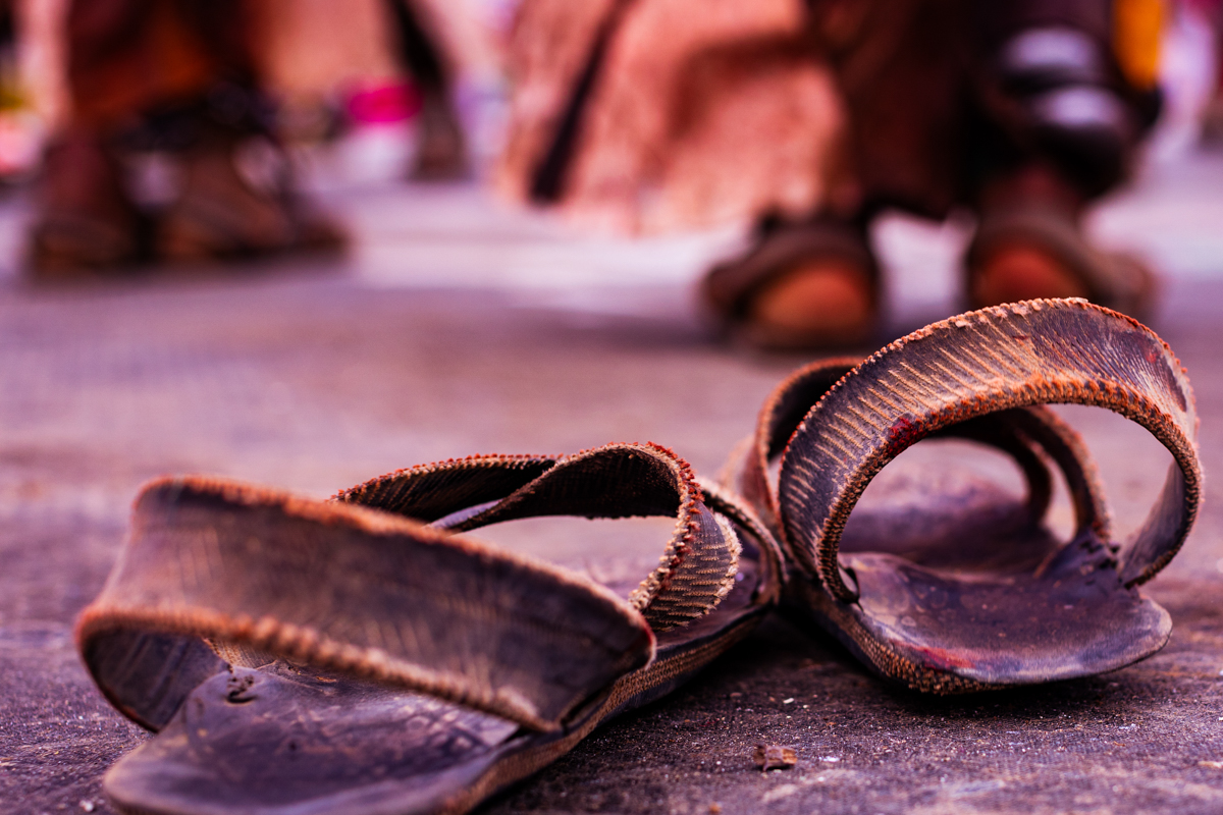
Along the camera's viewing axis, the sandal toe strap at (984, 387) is 42.3 cm out.
